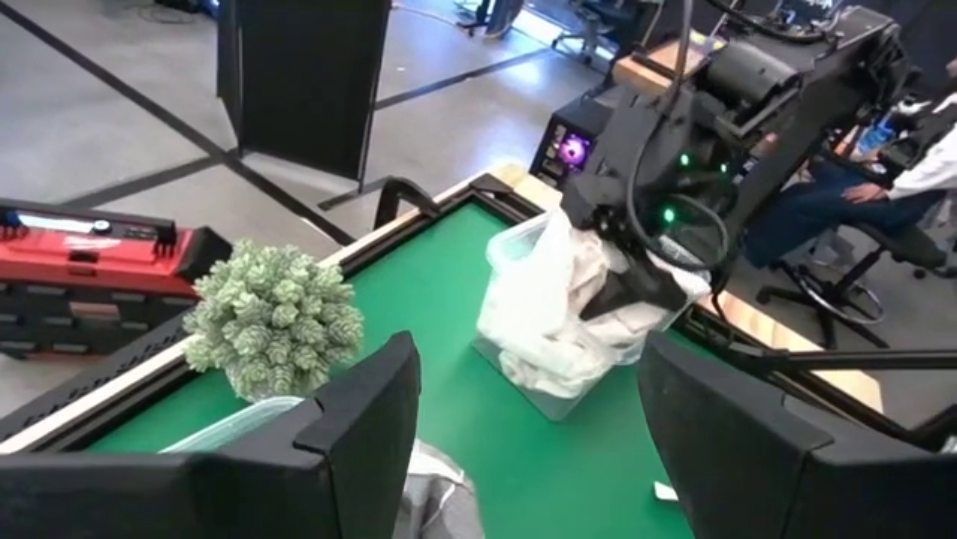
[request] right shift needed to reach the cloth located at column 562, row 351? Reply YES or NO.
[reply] YES
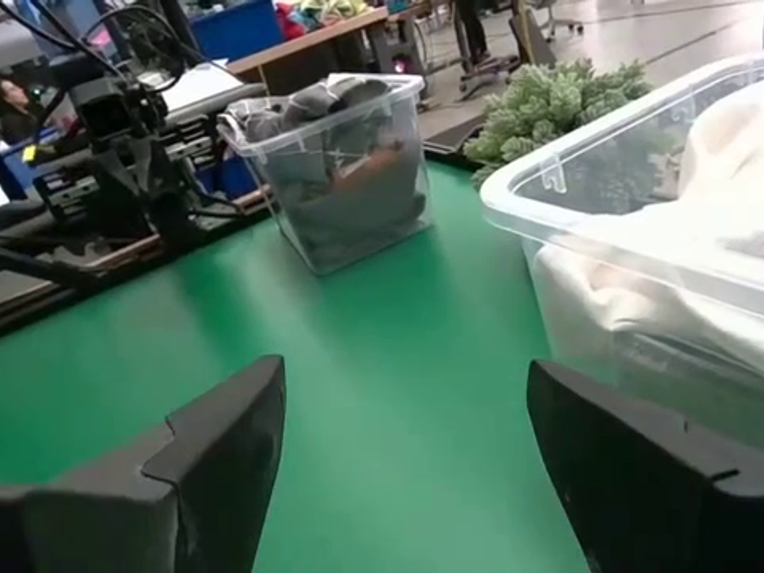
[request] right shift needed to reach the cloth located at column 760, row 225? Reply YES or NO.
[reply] YES
